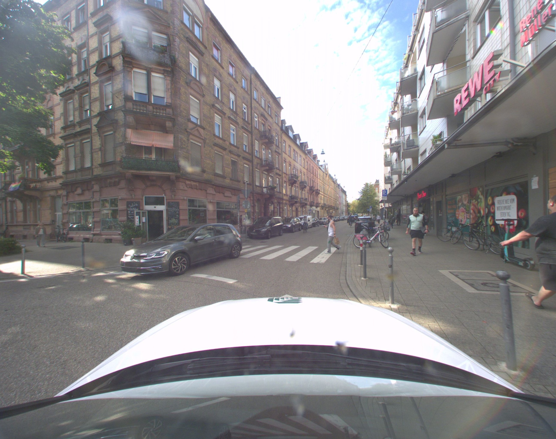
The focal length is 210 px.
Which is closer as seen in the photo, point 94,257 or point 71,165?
point 94,257

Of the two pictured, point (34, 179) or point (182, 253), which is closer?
point (182, 253)

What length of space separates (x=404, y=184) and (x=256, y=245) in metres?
10.8

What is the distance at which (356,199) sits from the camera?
238 feet

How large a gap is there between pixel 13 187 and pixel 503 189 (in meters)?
31.8

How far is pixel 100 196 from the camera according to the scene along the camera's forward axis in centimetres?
1436

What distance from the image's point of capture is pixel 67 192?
16.1 meters

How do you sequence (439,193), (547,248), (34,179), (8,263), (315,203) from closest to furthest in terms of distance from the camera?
(547,248)
(8,263)
(439,193)
(34,179)
(315,203)

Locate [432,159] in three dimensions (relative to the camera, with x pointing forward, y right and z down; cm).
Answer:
(808, 587, -224)

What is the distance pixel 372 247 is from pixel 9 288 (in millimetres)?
12290

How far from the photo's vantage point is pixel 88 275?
6339mm

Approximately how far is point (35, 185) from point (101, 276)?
20.3 metres

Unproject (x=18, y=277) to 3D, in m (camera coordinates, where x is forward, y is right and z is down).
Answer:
(6.55, -8.29, 1.84)

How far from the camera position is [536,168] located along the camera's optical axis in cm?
548

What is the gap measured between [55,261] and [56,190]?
493 inches

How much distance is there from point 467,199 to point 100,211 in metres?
21.4

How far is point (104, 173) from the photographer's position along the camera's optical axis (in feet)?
45.7

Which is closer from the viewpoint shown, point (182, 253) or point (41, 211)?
point (182, 253)

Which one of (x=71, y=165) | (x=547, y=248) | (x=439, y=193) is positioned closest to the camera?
(x=547, y=248)

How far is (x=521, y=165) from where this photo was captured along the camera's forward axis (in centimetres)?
614

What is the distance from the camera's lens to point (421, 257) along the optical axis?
23.6ft

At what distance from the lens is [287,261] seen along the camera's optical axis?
745 cm

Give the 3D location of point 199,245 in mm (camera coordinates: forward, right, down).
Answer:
(6595, -2602, 853)
